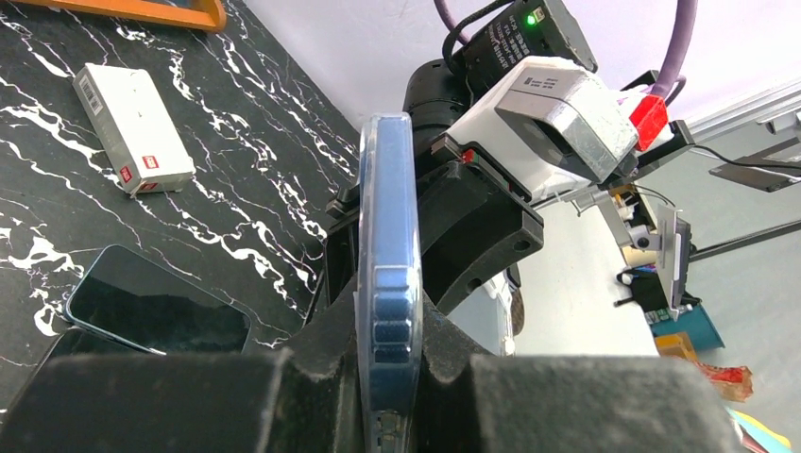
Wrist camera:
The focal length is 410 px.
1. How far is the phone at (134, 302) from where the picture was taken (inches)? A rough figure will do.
around 13 inches
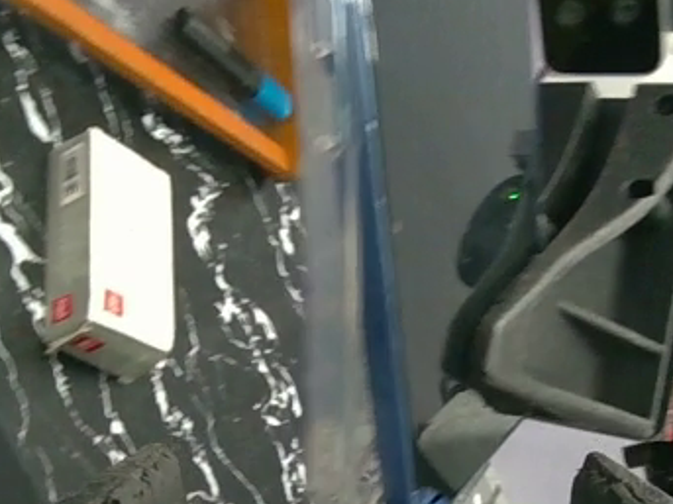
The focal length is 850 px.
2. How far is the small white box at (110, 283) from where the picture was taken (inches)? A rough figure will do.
around 16 inches
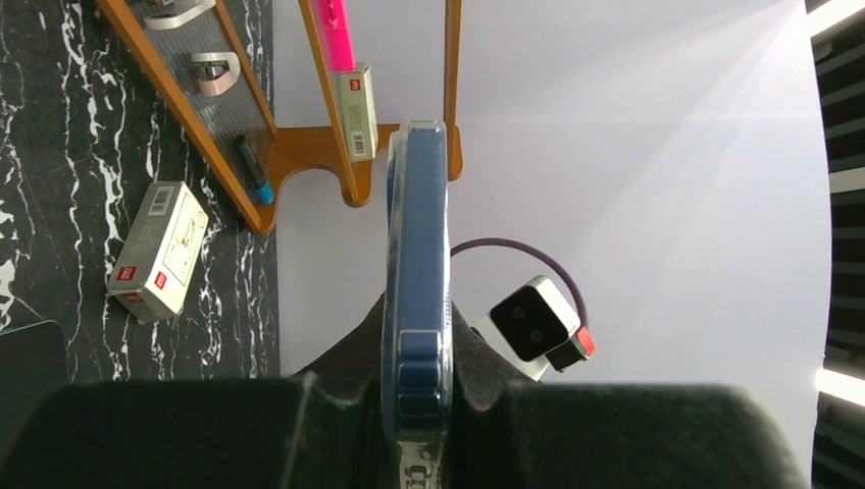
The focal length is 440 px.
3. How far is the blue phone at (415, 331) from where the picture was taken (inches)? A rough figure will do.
around 3 inches
